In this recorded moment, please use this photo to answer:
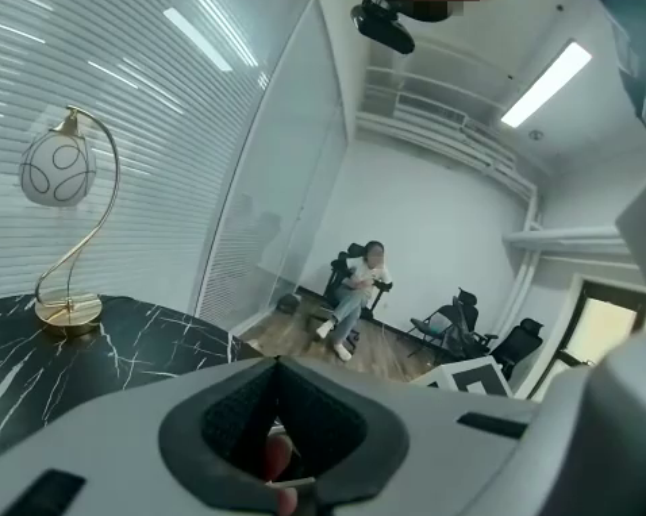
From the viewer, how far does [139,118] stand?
0.322 m

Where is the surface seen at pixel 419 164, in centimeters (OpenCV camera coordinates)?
(146.4, -135.7, 281.4)

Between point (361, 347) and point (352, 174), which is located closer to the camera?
point (361, 347)

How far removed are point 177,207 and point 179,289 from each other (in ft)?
1.189

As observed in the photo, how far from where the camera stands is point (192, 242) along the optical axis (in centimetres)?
70.4

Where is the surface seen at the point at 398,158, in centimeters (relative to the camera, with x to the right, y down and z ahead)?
(114.8, -144.5, 284.1)

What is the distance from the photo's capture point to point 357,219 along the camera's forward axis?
9.666 ft

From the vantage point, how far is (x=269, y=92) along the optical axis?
2.492 ft

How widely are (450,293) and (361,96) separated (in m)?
3.053

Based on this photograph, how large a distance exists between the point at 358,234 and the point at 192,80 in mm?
2709

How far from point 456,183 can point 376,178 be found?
1.214 meters

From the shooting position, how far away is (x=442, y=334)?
8.206 ft

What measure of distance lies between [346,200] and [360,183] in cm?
32.9

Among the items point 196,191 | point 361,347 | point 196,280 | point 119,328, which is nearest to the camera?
point 119,328

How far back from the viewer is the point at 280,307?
2.308 meters

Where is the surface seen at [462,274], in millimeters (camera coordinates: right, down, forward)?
(2082, 253, 2851)

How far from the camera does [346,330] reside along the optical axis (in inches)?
75.15

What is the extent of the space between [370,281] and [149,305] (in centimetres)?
186.9

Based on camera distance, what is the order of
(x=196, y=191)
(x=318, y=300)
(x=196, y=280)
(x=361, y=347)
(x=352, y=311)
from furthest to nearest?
(x=318, y=300) → (x=361, y=347) → (x=352, y=311) → (x=196, y=280) → (x=196, y=191)

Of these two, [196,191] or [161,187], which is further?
[196,191]

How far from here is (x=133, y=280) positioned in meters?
0.480

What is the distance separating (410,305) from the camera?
295.6 cm
